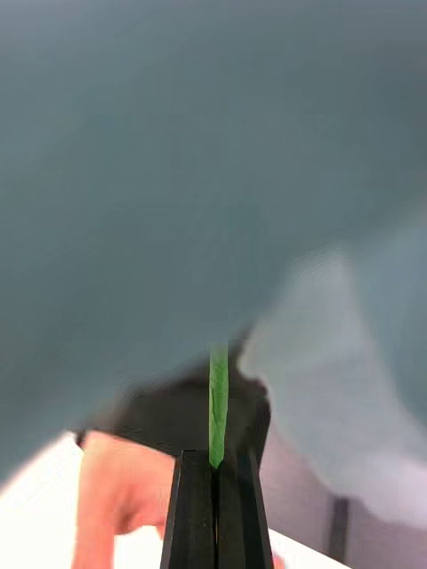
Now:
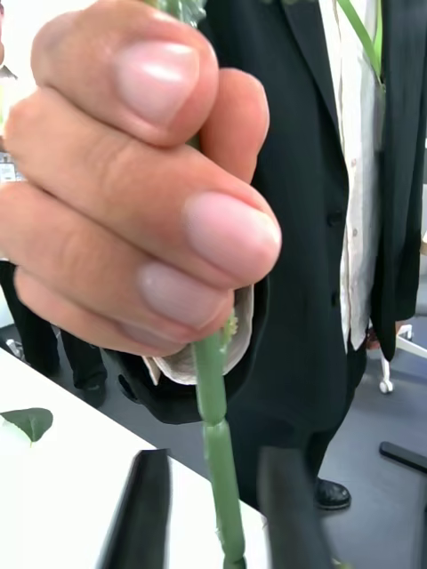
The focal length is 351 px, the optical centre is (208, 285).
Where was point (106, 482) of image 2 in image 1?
[27, 472]
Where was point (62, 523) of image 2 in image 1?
out of view
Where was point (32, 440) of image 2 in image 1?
out of view
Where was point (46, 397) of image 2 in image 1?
out of view
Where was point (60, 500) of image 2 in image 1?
out of view
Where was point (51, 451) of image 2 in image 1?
out of view
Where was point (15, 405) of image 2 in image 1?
out of view
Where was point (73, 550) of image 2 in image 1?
out of view
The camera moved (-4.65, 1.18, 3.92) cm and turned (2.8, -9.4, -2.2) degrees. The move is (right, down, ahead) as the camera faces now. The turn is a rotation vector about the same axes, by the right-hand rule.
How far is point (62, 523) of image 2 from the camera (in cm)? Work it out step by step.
In image 1: out of view, so can't triangulate
Depth by eye: about 43.7 cm
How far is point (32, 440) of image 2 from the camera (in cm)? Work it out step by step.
In image 1: out of view, so can't triangulate
Depth by eye: about 55.6 cm
